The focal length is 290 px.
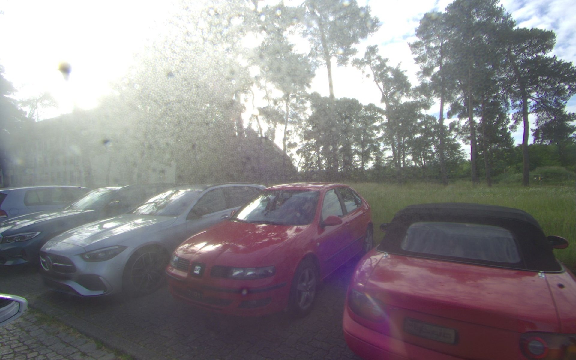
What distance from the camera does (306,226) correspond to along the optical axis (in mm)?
3768

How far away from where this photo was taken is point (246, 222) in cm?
408

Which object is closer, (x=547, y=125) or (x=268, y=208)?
(x=268, y=208)

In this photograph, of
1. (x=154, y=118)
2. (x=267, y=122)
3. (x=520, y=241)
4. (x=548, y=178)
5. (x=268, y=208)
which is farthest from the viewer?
(x=548, y=178)

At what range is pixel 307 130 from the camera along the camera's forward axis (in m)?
54.2

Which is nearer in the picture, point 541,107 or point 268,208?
point 268,208

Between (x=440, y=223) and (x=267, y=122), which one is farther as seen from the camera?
(x=267, y=122)

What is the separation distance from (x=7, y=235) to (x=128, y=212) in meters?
1.92

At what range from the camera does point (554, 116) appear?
34.9m

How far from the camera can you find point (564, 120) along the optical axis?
1326 inches

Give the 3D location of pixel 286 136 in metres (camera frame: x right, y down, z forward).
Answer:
(-0.42, -8.55, 53.69)

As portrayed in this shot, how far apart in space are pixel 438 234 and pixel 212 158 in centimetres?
2566

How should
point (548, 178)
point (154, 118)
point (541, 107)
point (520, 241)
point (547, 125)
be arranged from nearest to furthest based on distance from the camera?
point (520, 241) < point (154, 118) < point (547, 125) < point (541, 107) < point (548, 178)

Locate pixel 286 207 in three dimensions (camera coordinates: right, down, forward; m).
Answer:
(-0.04, 0.38, 5.34)

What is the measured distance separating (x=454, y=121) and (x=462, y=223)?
167 ft

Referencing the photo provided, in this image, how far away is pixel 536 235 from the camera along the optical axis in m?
2.32

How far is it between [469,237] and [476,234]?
8 cm

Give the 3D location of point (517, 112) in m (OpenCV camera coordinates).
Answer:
(26.60, -8.20, 34.23)

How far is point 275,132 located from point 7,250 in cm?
1068

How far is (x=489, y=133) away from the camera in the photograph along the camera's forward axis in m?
43.7

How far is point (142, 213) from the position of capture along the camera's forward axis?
5222 mm

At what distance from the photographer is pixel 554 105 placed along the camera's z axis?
3648cm

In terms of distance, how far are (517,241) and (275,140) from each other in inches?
463
